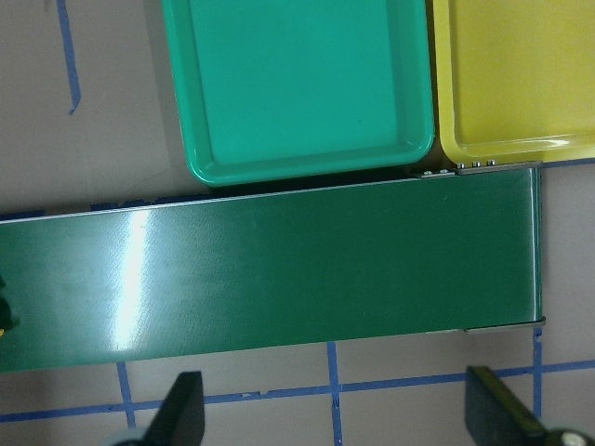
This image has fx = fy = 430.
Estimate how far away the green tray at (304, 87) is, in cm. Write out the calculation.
Real span ≈ 25.1 cm
Edge pixels: (177, 94), (429, 76)
Span in pixels = √((429 − 177)² + (94 − 76)²) = 253 px
Distance = focal length × real span / span in pixels = 430 × 25.1 / 253 = 42.7 cm
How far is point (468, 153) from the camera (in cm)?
43.6
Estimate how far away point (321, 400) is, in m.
0.510
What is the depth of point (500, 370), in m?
0.504
